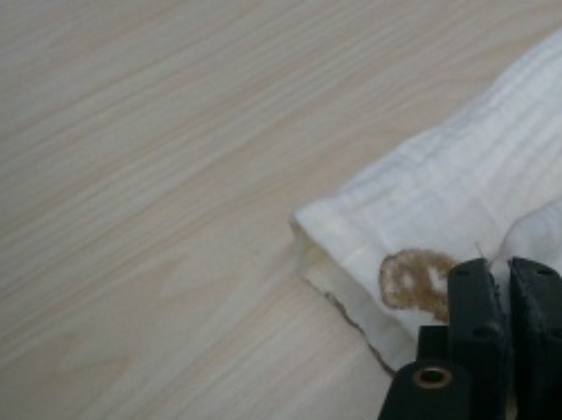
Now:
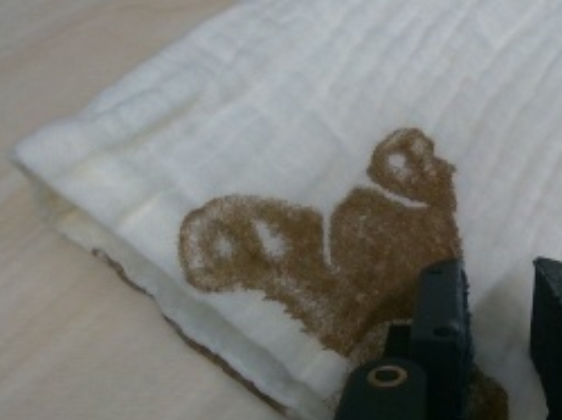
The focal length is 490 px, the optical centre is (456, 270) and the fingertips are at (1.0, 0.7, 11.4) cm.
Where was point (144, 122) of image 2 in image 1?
[364, 198]
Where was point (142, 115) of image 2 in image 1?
[364, 194]
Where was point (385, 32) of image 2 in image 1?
[532, 143]
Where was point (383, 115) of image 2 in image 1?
[526, 205]
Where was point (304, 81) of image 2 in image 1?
[471, 176]
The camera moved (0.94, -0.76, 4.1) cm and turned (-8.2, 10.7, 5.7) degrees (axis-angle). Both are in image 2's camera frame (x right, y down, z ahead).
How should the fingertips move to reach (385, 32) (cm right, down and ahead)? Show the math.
Match in image 1: (532, 143)
Lens distortion: small
With the camera's turn undone = (532, 143) rotated by (8.2, -10.7, -5.7) degrees = (424, 64)
Shift in x = 424 − 385 = 39 px
Pixels from centre = 424 − 456 = -32 px
Depth = (focal length × move right − pixels from centre × move ahead) ÷ shift = (490 × 0.94 − (-32) × 4.1) ÷ 39 = (460.6 − (-131.2)) ÷ 39 = 591.8 ÷ 39 = 15.2 cm
Right of the camera = (x − centre x) × depth ÷ focal length = (385 − 456) × 15.2 ÷ 490 = -2.2 cm
Down from the camera = (y − centre y) × depth ÷ focal length = (32 − 270) × 15.2 ÷ 490 = -7.4 cm
From the fingertips = (right, down, depth) − fingertips = (-2.2, -7.4, 15.2) − (1.0, 0.7, 11.4) = (-3.2, -8.1, 3.8) cm
Between the fingers? no
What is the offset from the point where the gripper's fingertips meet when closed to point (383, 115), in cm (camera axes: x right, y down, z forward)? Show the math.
Match in image 1: (526, 205)
Lens distortion: small
With the camera's turn undone = (526, 205) rotated by (8.2, -10.7, -5.7) degrees = (424, 130)
Shift in x = 424 − 383 = 41 px
Pixels from centre = 424 − 456 = -32 px
Depth = (focal length × move right − pixels from centre × move ahead) ÷ shift = (490 × 0.94 − (-32) × 4.1) ÷ 41 = (460.6 − (-131.2)) ÷ 41 = 591.8 ÷ 41 = 14.4 cm
Right of the camera = (x − centre x) × depth ÷ focal length = (383 − 456) × 14.4 ÷ 490 = -2.1 cm
Down from the camera = (y − centre y) × depth ÷ focal length = (115 − 270) × 14.4 ÷ 490 = -4.6 cm
From the fingertips = (right, down, depth) − fingertips = (-2.1, -4.6, 14.4) − (1.0, 0.7, 11.4) = (-3.1, -5.3, 3.0) cm
Between the fingers? no
